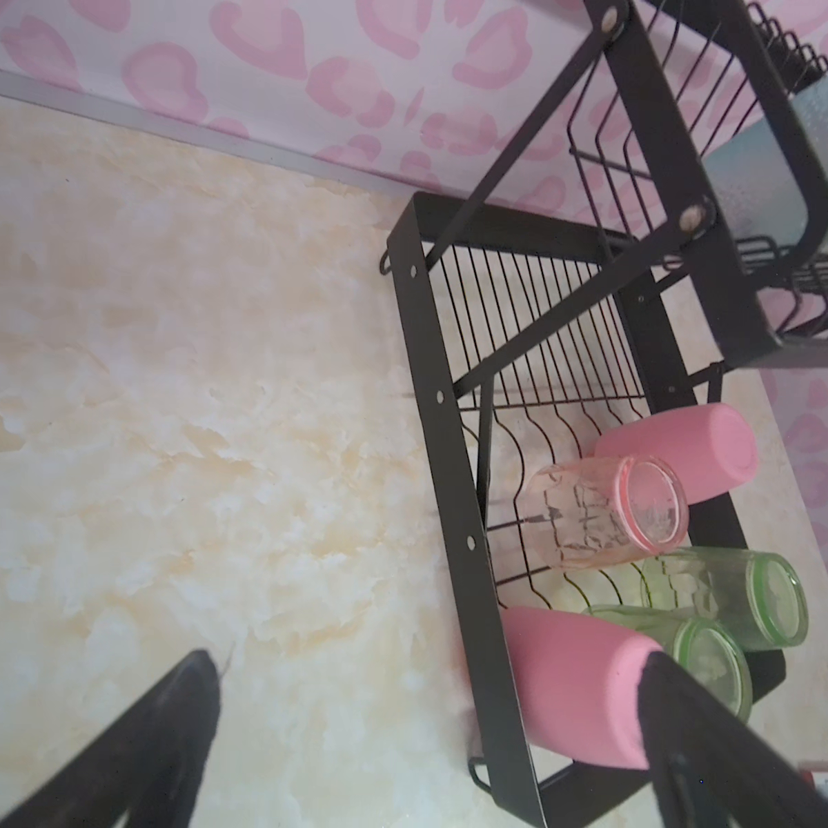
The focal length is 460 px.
What is the separation between the fingertips and the dish rack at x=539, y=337? A rough figure will do. -> approximately 19 centimetres
What's the camera's distance to the pink cup at x=700, y=438? A rough figure will do. -> approximately 35 centimetres
lateral delta fingertips to the pink cup at x=700, y=438
A rough figure will do. -> right by 21 centimetres
